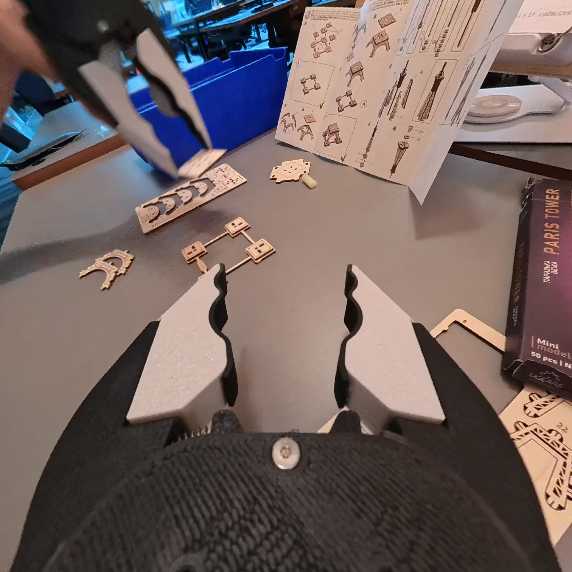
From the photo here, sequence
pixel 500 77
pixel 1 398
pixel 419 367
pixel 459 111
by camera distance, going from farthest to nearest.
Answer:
pixel 500 77, pixel 1 398, pixel 459 111, pixel 419 367

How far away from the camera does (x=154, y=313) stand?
0.776ft

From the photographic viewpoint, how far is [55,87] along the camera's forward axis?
2.167 meters

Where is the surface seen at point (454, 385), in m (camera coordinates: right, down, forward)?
(0.047, 0.028, 0.067)

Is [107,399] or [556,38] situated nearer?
[107,399]

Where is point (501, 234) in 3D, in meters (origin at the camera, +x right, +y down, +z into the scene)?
(0.184, -0.044, 0.205)

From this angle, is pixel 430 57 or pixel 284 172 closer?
pixel 430 57

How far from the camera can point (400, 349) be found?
78mm

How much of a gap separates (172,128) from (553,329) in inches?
19.08

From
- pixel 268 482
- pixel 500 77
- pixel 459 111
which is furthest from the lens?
pixel 500 77

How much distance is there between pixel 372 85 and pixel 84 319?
0.417m

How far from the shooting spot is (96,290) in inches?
10.99

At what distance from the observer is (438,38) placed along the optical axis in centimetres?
22.0

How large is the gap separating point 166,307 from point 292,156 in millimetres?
297

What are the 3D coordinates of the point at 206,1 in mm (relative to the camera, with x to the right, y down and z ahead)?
(-1313, -4699, 3970)

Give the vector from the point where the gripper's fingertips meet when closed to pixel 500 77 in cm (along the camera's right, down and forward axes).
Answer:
(38.8, -36.2, 28.2)

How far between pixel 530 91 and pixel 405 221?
0.309 meters

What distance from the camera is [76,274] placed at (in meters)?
0.308

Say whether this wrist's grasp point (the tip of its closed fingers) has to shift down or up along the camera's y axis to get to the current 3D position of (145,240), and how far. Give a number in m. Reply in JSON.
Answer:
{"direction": "up", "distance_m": 0.046}

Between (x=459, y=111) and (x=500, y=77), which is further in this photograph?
(x=500, y=77)

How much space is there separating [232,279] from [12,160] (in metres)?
0.847

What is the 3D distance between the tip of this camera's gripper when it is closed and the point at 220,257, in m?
0.138

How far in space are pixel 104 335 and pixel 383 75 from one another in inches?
16.03

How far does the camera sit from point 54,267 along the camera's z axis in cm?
33.0

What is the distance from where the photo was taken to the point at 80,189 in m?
0.499

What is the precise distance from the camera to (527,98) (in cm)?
31.8

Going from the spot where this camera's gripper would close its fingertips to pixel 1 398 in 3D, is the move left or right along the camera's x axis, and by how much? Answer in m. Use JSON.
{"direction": "left", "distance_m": 0.253}
